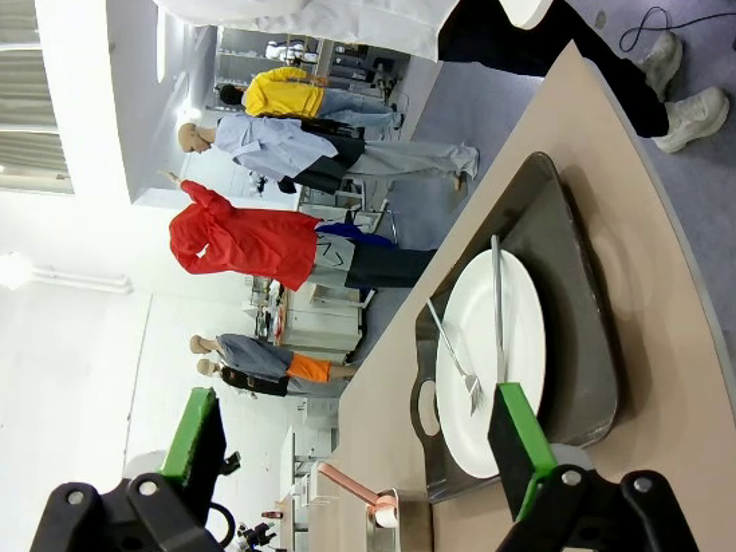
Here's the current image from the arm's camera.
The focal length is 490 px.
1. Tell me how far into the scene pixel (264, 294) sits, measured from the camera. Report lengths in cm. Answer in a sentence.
In this image, the depth of pixel (264, 294) is roughly 514 cm.
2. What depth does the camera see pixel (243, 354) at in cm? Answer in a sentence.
In camera coordinates, pixel (243, 354) has a depth of 420 cm.
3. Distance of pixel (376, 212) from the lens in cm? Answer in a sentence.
The distance between the lens and pixel (376, 212) is 413 cm.
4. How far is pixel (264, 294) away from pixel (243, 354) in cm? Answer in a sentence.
As the crow flies, pixel (264, 294) to pixel (243, 354) is 106 cm.
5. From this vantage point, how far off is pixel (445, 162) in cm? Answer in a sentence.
In this image, the depth of pixel (445, 162) is roughly 250 cm.
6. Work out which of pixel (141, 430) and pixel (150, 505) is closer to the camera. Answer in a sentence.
Between pixel (141, 430) and pixel (150, 505), the one closer to the camera is pixel (150, 505).
